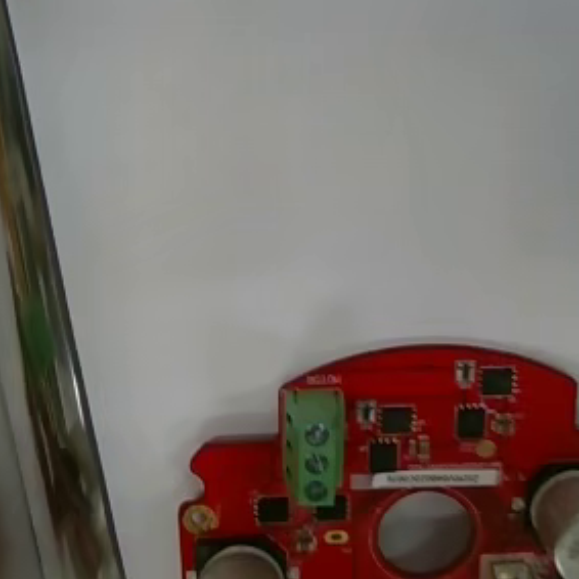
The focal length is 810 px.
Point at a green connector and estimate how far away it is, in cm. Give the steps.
Location: (314, 428)
Opposite edges: (314, 389), (314, 506)
Span in pixels = 506 − 389 = 117 px
True span ≈ 2.2 cm
Depth = focal length × true span ÷ span in pixels = 810 × 2.2 ÷ 117 = 15.2 cm
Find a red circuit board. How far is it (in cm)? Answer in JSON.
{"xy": [330, 573], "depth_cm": 15.1}
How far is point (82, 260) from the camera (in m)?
0.133
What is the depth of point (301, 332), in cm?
14.0
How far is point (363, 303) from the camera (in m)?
0.139
